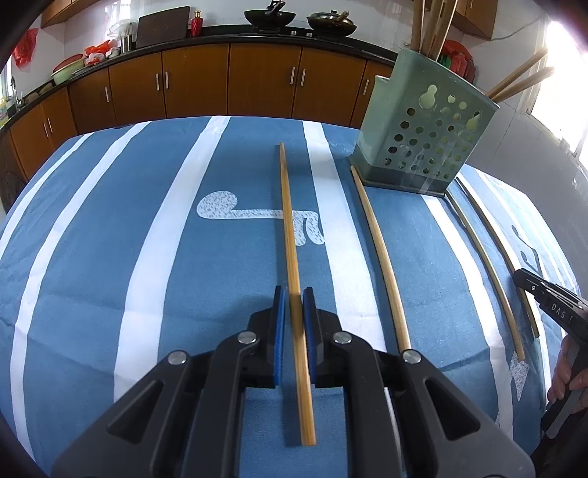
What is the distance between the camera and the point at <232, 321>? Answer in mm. The camera is 119 mm from the point at <232, 321>.
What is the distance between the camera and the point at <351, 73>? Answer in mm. The camera is 1017 mm from the point at <351, 73>.
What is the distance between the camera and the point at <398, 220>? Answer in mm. The camera is 196 mm from the point at <398, 220>.
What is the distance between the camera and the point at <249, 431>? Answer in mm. The camera is 81 mm from the point at <249, 431>.
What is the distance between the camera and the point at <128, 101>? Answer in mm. The camera is 898 mm from the point at <128, 101>.
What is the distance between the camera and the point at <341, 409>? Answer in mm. The camera is 94 mm from the point at <341, 409>.
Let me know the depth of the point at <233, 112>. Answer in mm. The depth is 1152 mm.
